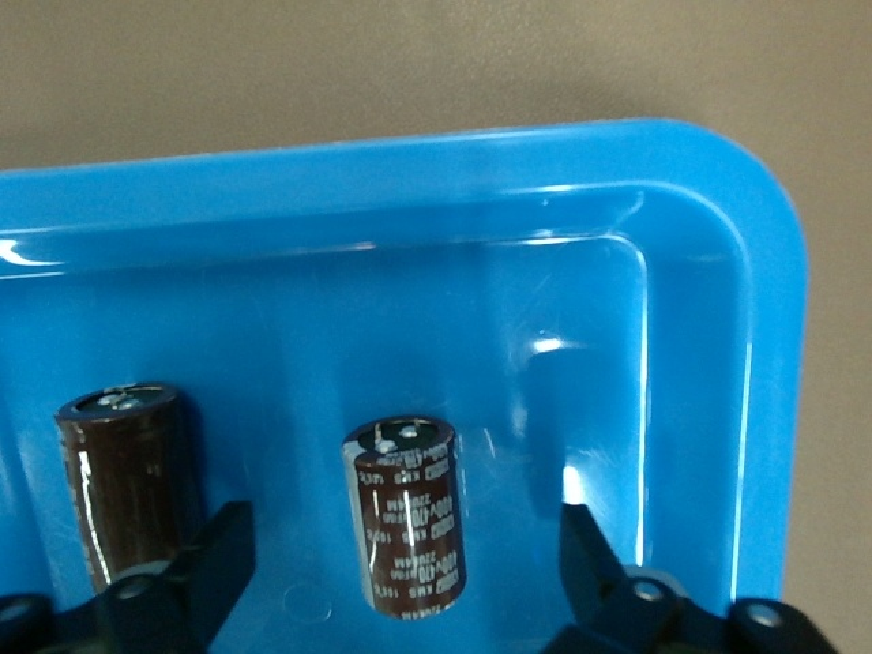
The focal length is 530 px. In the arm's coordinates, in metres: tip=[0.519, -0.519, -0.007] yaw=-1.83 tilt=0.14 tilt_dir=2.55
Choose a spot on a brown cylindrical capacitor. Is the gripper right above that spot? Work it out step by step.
Brown cylindrical capacitor: pixel (405, 519)
Going straight down, the gripper lands at: (407, 532)
Gap right in the image ≈ 0.003 m
Gap up in the image ≈ 0.023 m
Image right, in the arm's axes = (cos(yaw), sin(yaw)) = (cos(-1.83), sin(-1.83)) = (-0.256, -0.967)
Image up, in the arm's axes = (-sin(yaw), cos(yaw)) = (0.967, -0.256)
Move = gap right · image right + gap up · image up = 0.003 · (-0.256, -0.967) + 0.023 · (0.967, -0.256) = (0.021, -0.009) m
Target = tip + move = (0.519, -0.519) + (0.021, -0.009) = (0.540, -0.528) m
Distance to move = √(0.021² + (-0.009)²) = 0.023 m
Lined up (within 0.02 m)? 0.023 ≥ 0.02, so no
